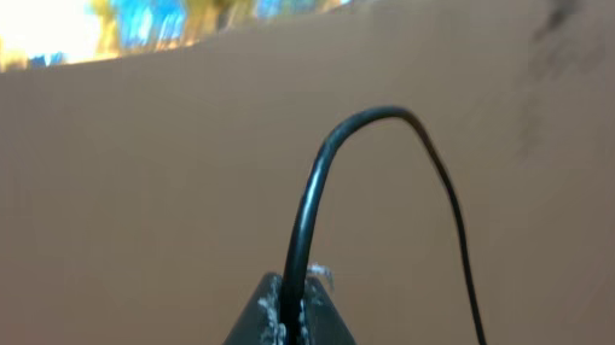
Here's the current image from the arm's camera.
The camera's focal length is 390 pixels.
Note to self: check how much farther the surface at (x=579, y=327) is from the camera than the surface at (x=208, y=217). In mm, please.
Answer: 134 millimeters
What's the distance to the surface at (x=598, y=198) from the camera position? In mm, please.
Answer: 574 millimeters
So how far away from us is the surface at (x=318, y=179) in this picture? In mm, please.
Answer: 98 millimeters
distance the surface at (x=208, y=217) and the surface at (x=191, y=341)
In mm, please.
Answer: 207 millimeters
How far is the surface at (x=51, y=319) from me, looking through this camera? In mm, please.
Answer: 548 millimeters
How much distance separates the camera from the surface at (x=191, y=341)? In mm, please.
Answer: 586 millimeters
